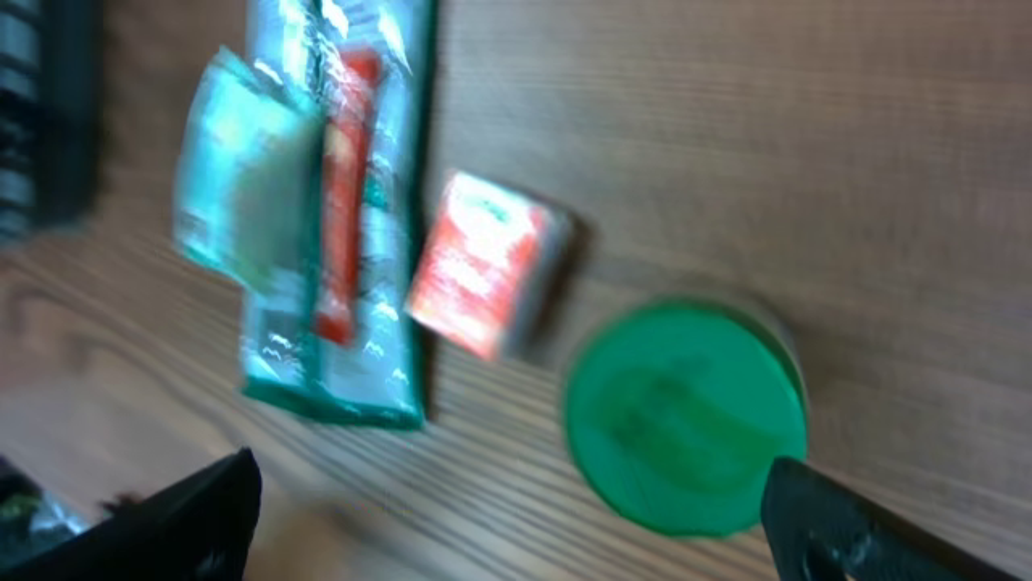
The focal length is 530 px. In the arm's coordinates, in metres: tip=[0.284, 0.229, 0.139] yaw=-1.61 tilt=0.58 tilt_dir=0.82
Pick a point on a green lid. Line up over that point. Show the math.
Green lid: pixel (686, 413)
Going straight down, the gripper lands at: (608, 399)
Gap right in the image ≈ 0.022 m
Gap up in the image ≈ -0.002 m
Image right, in the arm's axes = (cos(yaw), sin(yaw)) = (cos(-1.61), sin(-1.61)) = (-0.039, -0.999)
Image up, in the arm's axes = (-sin(yaw), cos(yaw)) = (0.999, -0.039)
Move = gap right · image right + gap up · image up = 0.022 · (-0.039, -0.999) + (-0.002) · (0.999, -0.039) = (-0.003, -0.022) m
Target = tip + move = (0.284, 0.229) + (-0.003, -0.022) = (0.281, 0.207) m
Length of the move = √((-0.003)² + (-0.022)²) = 0.022 m
Lined up already (within 0.02 m)? 0.022 ≥ 0.02, so no
